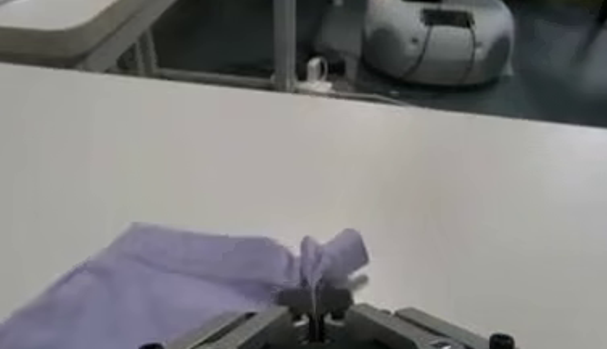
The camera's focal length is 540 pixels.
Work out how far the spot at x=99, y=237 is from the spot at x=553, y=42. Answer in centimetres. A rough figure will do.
About 258cm.

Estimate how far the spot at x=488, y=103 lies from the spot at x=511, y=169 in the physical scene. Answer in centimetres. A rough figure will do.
About 178cm.

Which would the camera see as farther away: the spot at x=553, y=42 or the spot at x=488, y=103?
The spot at x=553, y=42.

